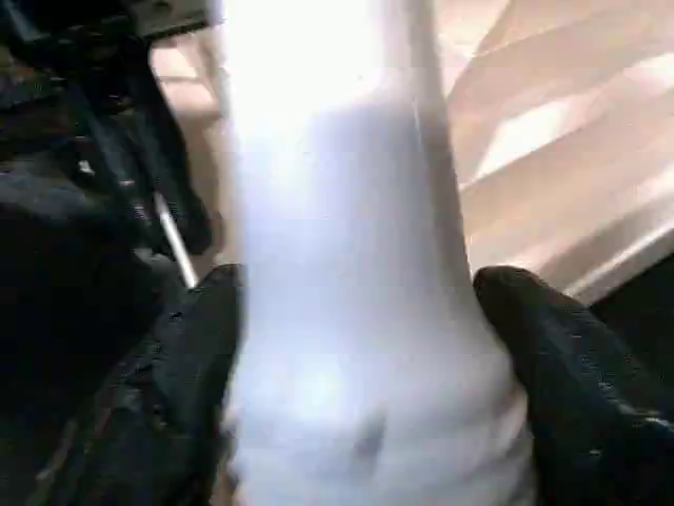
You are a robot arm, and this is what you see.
How far away does the leg seen at x=338, y=158 sit from the point where this was shot in m? Leave out the unit.
0.068
the depth at point x=363, y=228 in m? Leave out the unit.
0.067
quick q: point x=578, y=406 farther from cam than point x=100, y=326?
No
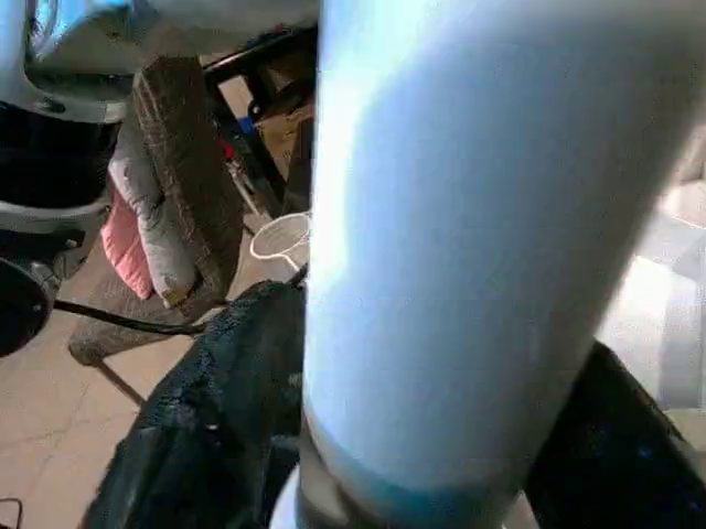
How far away does the leg seen at x=221, y=408 sit from the point where this was shot in m? Leave out the unit.
0.064
the depth at point x=243, y=393 in m? Leave out the unit.
0.068
quick q: point x=472, y=449 farther from cam than point x=566, y=25?
Yes
